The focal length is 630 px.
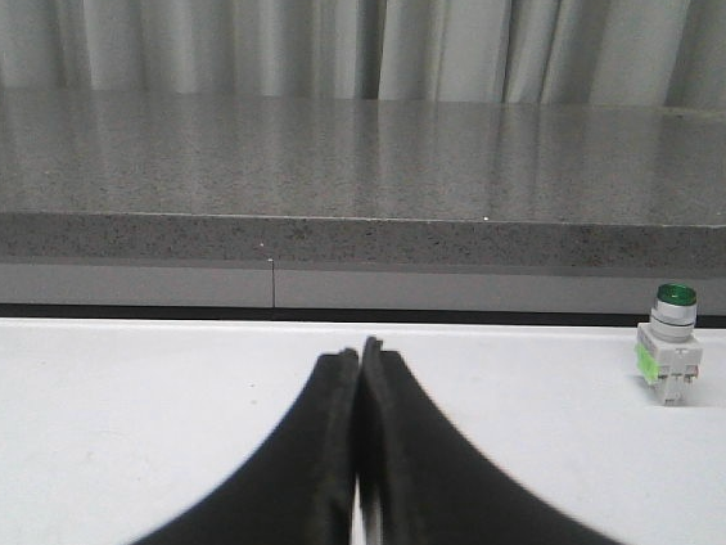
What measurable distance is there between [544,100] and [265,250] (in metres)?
0.748

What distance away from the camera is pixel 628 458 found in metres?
0.398

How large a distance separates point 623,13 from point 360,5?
1.505 ft

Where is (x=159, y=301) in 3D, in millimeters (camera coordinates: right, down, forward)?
(-175, 25, 544)

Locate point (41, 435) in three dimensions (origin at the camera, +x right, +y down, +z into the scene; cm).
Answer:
(-20.1, 10.2, 40.1)

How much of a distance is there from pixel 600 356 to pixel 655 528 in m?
0.177

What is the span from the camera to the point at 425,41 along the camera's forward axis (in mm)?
1068

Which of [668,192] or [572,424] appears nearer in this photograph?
[572,424]

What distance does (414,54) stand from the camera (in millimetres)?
1064

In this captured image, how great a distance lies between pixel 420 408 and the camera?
9.7 cm

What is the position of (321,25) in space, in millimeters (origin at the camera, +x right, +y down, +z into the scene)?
(-69, -414, 1042)

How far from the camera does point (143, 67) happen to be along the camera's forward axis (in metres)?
1.078

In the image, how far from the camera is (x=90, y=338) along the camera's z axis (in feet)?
1.672

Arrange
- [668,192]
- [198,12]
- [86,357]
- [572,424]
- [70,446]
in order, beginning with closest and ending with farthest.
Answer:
[70,446], [572,424], [86,357], [668,192], [198,12]

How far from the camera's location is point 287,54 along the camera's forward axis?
105.0 cm

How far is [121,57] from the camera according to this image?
41.42 inches

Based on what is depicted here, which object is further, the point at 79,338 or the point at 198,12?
the point at 198,12

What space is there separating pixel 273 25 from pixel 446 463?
3.417 feet

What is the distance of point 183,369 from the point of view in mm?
472

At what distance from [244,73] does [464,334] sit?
73.2 cm

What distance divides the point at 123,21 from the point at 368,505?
1110 millimetres

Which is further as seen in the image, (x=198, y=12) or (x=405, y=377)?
(x=198, y=12)

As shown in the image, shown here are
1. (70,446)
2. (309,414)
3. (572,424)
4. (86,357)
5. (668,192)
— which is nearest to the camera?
(309,414)
